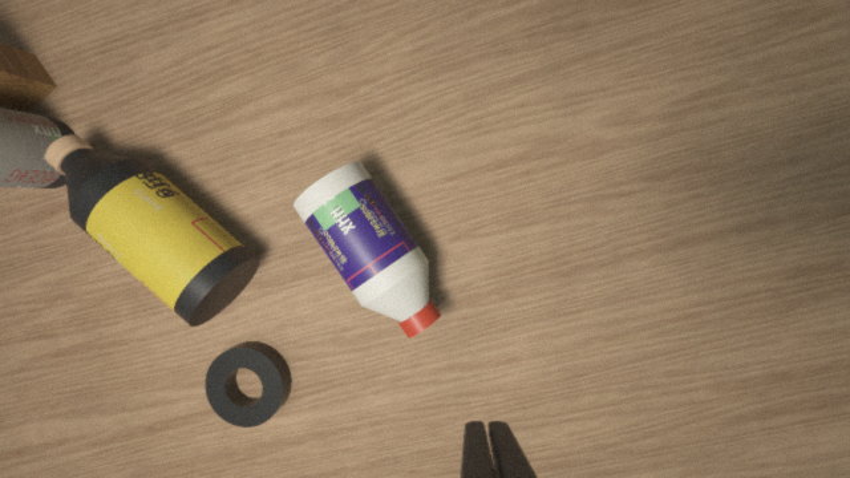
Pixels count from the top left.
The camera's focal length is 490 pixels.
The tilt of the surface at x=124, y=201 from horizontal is 28 degrees.
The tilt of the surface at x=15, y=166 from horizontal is 90 degrees.
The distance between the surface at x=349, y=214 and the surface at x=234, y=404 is 0.193 m.
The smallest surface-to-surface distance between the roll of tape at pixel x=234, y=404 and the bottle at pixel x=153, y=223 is 0.028 m.
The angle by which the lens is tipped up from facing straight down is 8 degrees.
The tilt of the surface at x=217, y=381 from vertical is 90 degrees.
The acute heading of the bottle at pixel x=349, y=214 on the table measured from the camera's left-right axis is 55 degrees.
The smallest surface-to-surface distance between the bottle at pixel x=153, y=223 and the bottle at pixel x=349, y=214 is 0.050 m.
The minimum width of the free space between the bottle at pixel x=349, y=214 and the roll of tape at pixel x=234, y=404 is 0.093 m.
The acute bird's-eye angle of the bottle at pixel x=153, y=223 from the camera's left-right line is 40 degrees.
